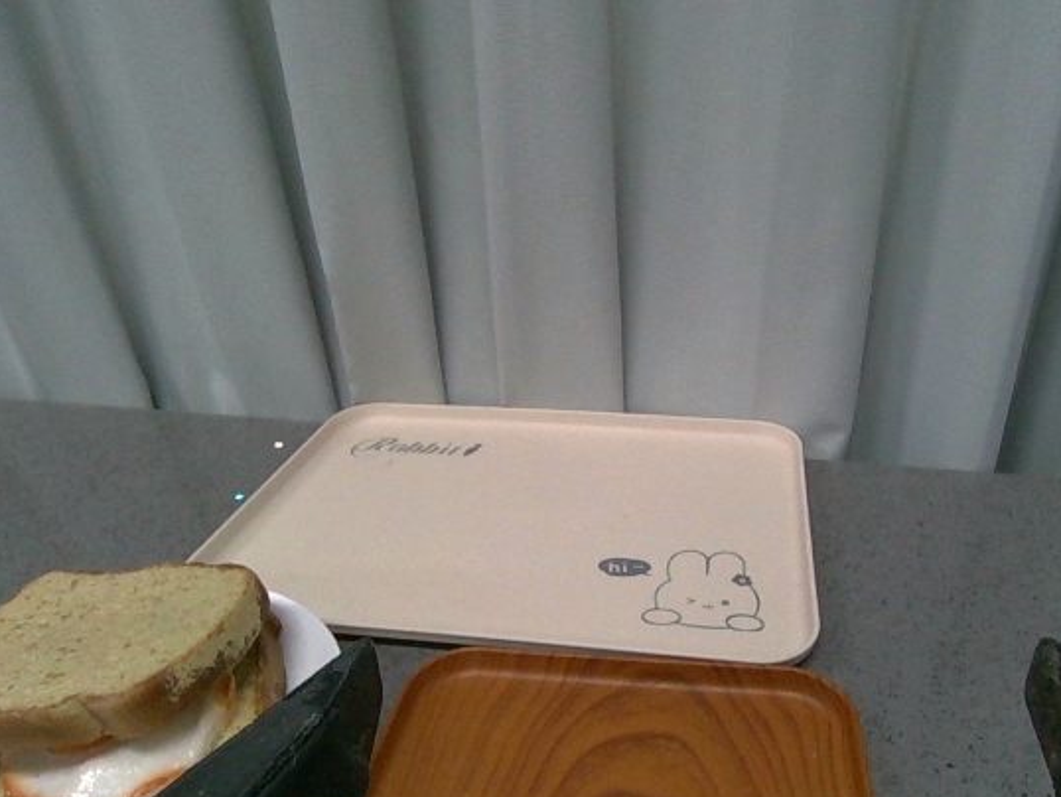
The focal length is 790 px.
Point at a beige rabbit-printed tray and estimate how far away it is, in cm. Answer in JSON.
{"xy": [626, 533], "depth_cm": 51.1}
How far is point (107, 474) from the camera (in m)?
0.591
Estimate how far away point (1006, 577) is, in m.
0.473
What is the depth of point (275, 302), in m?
0.604
